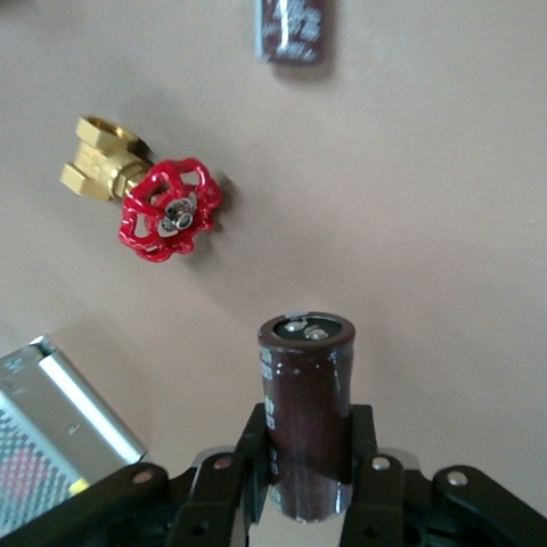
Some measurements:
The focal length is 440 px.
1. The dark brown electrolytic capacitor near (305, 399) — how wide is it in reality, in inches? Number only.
1.0
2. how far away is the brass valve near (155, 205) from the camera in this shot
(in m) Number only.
0.185
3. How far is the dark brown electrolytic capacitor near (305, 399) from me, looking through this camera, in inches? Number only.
5.1
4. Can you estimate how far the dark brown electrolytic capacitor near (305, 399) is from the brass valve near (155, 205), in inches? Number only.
4.3
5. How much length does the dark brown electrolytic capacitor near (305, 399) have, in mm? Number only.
66
